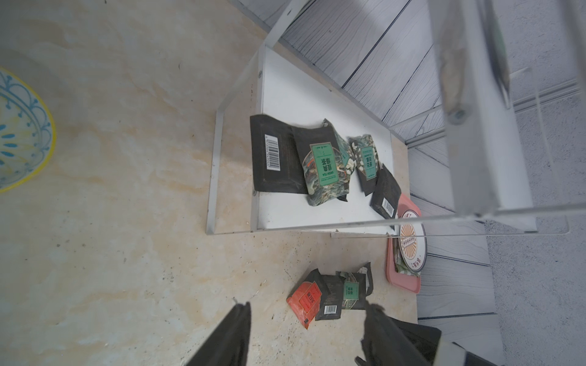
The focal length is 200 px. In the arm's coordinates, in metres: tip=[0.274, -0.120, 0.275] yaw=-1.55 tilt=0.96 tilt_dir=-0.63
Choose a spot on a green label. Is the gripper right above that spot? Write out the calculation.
Green label: pixel (322, 150)
Where the gripper would land: (179, 268)
Gap right in the image ≈ 0.107 m
Gap up in the image ≈ 0.136 m
Image right, in the arm's axes = (cos(yaw), sin(yaw)) = (cos(-1.55), sin(-1.55)) = (0.021, -1.000)
Image up, in the arm's axes = (-sin(yaw), cos(yaw)) = (1.000, 0.021)
Move = gap right × image right + gap up × image up = 0.107 × (0.021, -1.000) + 0.136 × (1.000, 0.021) = (0.138, -0.104) m
New position = tip + move = (0.274, -0.120) + (0.138, -0.104) = (0.412, -0.224) m
Length of the move = √(0.138² + (-0.104)²) = 0.173 m
Lined up (within 0.02 m)? 0.173 ≥ 0.02, so no
